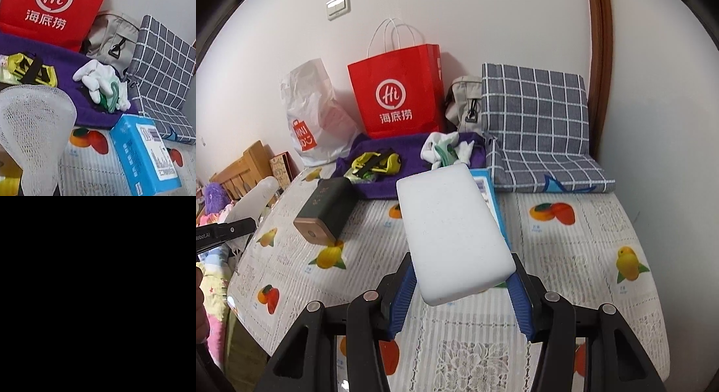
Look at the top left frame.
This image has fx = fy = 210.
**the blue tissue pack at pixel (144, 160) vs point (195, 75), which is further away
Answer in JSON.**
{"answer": "point (195, 75)"}

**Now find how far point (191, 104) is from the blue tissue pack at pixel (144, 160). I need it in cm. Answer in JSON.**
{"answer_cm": 58.0}

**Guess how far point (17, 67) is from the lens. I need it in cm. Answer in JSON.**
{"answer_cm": 36.1}

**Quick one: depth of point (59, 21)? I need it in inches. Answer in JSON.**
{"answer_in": 18.7}

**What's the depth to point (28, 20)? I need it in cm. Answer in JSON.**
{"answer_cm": 45.5}

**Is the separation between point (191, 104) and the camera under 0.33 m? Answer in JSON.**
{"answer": false}

